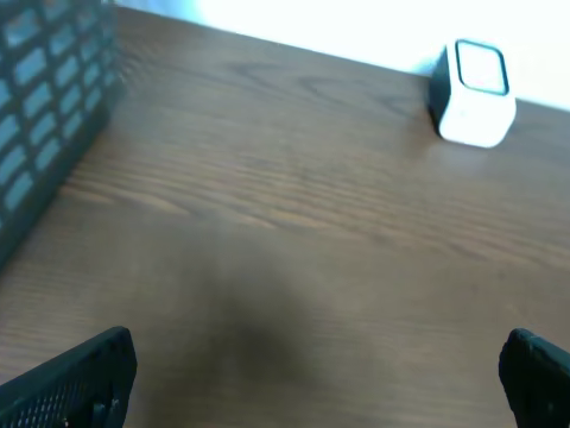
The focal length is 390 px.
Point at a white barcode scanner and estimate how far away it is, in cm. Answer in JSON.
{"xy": [472, 100], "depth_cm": 46.1}
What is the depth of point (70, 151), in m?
0.30
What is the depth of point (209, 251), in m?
0.30
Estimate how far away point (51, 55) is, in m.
0.24
